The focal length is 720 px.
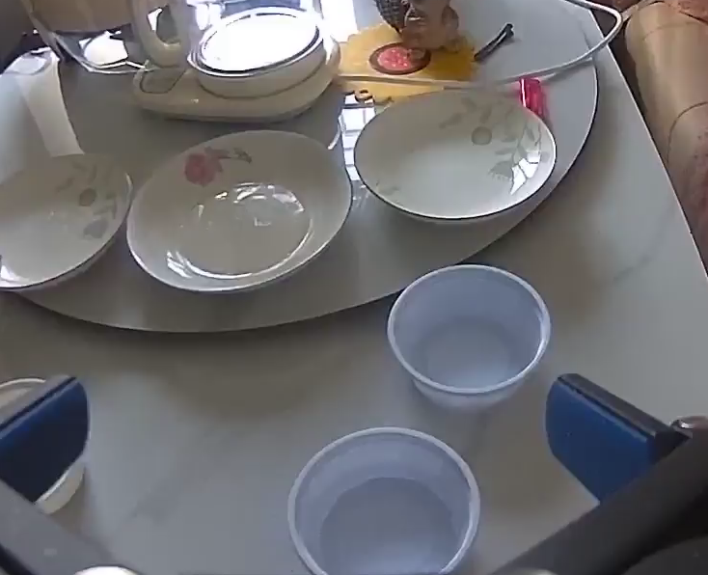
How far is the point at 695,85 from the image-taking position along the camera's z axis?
53.55 inches

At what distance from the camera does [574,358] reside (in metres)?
0.54

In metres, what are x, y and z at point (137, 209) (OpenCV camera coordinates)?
(-0.196, -0.069, 0.627)

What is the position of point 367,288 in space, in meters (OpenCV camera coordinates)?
(0.011, 0.001, 0.584)

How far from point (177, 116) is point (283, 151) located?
15.8cm

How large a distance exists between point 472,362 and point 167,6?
0.49 metres

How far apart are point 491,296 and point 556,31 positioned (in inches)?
17.34

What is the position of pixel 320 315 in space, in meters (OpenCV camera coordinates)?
(-0.027, 0.023, 0.591)

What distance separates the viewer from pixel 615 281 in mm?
586

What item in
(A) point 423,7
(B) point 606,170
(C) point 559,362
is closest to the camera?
(C) point 559,362

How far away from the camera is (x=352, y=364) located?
559 mm

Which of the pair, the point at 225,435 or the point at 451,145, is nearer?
the point at 225,435

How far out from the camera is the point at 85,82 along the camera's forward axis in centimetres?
86.1

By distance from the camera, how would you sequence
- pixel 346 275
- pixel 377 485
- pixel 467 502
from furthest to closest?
pixel 346 275 → pixel 377 485 → pixel 467 502

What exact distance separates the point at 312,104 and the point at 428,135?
13.1 centimetres

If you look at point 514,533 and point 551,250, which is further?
point 551,250

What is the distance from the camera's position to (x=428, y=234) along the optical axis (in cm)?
61.8

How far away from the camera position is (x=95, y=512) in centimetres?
48.9

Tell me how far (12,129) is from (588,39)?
2.424ft

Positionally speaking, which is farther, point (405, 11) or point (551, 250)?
point (405, 11)

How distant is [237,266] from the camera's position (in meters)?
0.59

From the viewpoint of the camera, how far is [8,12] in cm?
158.0

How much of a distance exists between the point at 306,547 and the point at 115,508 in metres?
0.15
